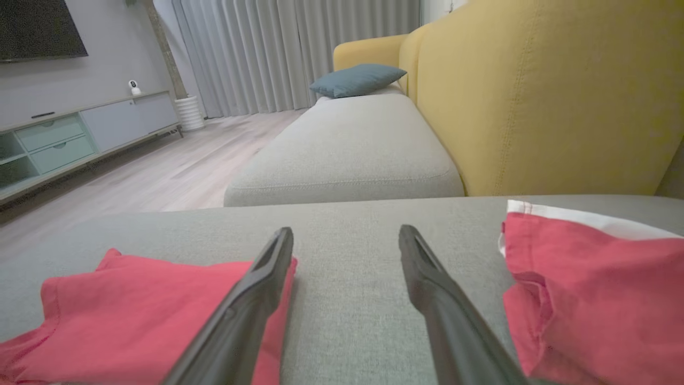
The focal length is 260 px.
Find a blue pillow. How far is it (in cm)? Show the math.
Position in the image: (362, 79)
Opposite edges: (317, 92), (399, 68)
Span in pixels = √((399 - 317)² + (92 - 68)²) = 85 px
Actual span ≈ 52.4 cm
Depth = focal length · actual span / span in pixels = 260 · 52.4 / 85 = 160.3 cm
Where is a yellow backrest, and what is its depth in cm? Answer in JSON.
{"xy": [552, 74], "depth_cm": 36.5}
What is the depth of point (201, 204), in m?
1.33
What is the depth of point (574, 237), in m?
0.19
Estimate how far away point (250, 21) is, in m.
3.15
